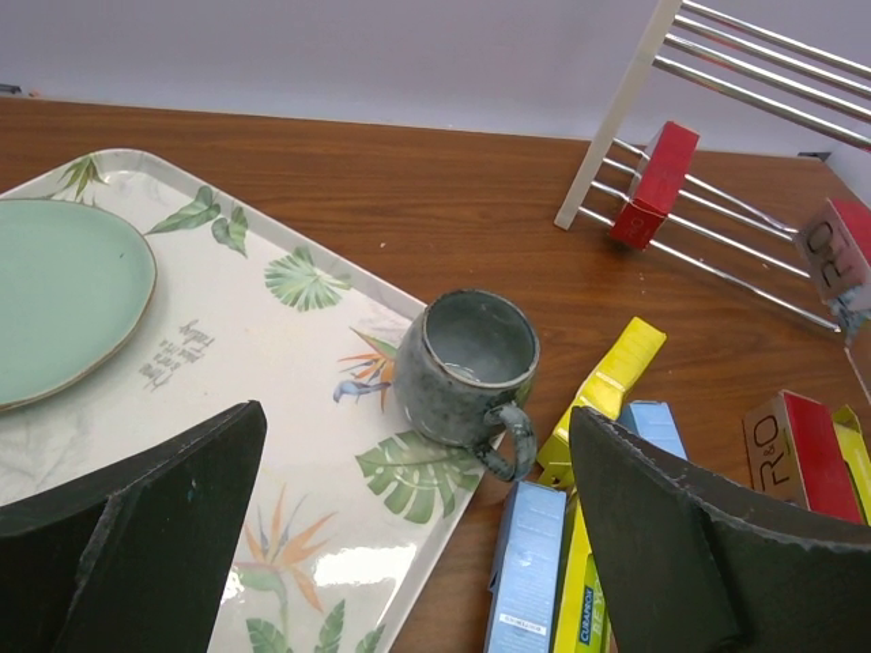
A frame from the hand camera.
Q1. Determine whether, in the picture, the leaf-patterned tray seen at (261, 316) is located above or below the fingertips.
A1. Above

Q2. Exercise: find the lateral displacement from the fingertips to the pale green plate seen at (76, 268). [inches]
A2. Left 10.7 in

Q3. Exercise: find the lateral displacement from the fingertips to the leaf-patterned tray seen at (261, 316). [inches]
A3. Left 5.3 in

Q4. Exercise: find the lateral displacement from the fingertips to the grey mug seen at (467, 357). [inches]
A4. Right 1.1 in

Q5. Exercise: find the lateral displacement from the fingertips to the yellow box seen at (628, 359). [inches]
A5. Right 6.1 in

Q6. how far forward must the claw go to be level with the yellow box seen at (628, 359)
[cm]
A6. Approx. 18.2 cm

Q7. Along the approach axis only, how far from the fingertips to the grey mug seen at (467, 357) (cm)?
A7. Approx. 17.7 cm

